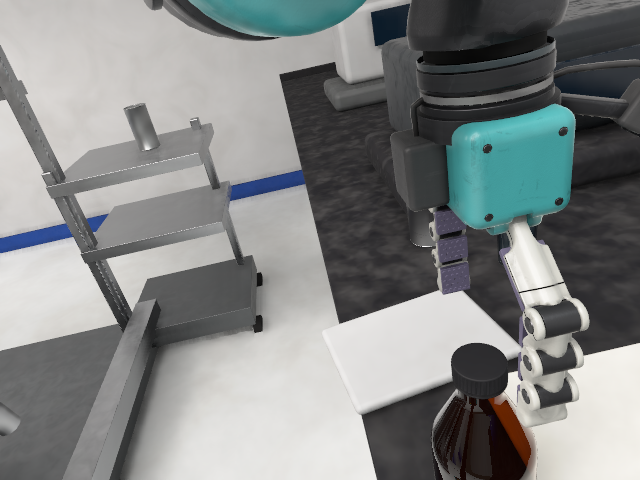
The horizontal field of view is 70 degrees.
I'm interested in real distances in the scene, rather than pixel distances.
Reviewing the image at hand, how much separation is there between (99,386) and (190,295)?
1.947ft

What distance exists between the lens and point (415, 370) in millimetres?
555

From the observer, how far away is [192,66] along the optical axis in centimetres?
326.0

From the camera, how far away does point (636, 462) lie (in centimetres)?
41.7

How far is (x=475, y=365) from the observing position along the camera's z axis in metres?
0.318

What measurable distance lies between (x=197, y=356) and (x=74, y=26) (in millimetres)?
2449

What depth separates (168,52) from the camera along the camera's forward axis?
3201mm

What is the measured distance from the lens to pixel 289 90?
97.36 inches

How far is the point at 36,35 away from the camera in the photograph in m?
3.064

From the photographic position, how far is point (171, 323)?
2.111m

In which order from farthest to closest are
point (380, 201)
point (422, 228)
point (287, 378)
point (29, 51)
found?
point (29, 51) → point (287, 378) → point (380, 201) → point (422, 228)

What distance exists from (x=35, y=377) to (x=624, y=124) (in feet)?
7.690

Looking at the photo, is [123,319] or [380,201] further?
[123,319]

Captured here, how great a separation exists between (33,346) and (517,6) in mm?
2570

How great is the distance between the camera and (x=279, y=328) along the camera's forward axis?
7.106 ft

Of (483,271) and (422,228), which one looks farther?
(422,228)

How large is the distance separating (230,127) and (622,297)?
3.212 meters

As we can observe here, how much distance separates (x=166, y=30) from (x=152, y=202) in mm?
1548

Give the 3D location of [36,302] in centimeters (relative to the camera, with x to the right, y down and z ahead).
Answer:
(-178.2, 39.3, 286.5)

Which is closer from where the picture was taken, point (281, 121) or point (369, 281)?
point (369, 281)

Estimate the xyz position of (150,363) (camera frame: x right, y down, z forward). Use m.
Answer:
(-0.775, 0.565, 2.085)

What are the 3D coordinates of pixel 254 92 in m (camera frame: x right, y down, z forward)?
(-0.487, -1.097, 3.389)

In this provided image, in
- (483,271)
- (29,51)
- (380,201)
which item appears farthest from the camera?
(29,51)
